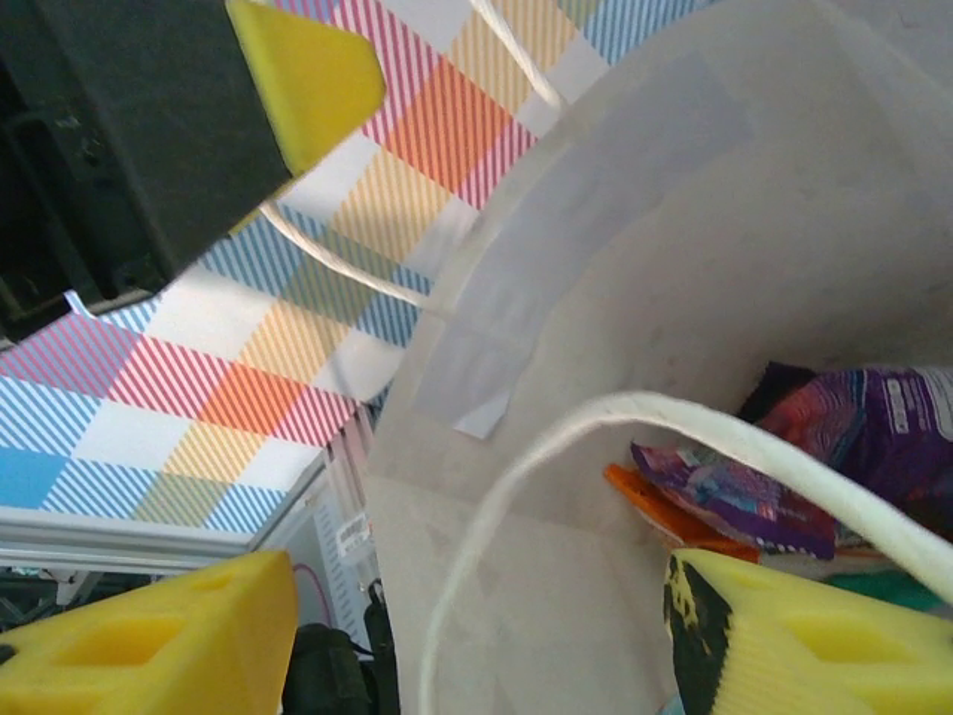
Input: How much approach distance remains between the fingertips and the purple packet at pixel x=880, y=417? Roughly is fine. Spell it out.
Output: Ninety-five millimetres
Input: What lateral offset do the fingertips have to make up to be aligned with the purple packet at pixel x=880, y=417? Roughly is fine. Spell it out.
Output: Right by one hundred thirty-three millimetres
